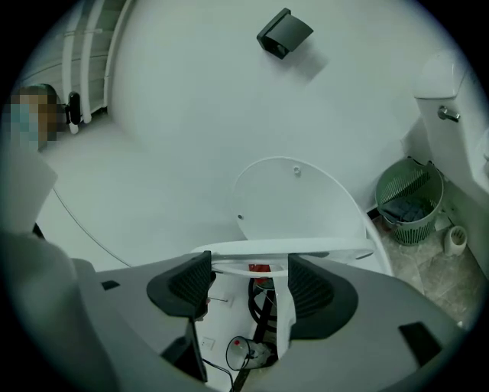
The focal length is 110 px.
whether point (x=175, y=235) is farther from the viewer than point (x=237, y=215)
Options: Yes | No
Yes
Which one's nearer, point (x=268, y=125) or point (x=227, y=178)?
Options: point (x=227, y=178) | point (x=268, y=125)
point (x=268, y=125)
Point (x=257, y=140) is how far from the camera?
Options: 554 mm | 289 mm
554 mm
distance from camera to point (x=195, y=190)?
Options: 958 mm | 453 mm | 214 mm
958 mm
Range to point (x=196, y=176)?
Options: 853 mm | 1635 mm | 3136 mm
853 mm
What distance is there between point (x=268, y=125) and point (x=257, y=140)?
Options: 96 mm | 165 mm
96 mm
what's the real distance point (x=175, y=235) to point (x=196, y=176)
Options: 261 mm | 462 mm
462 mm
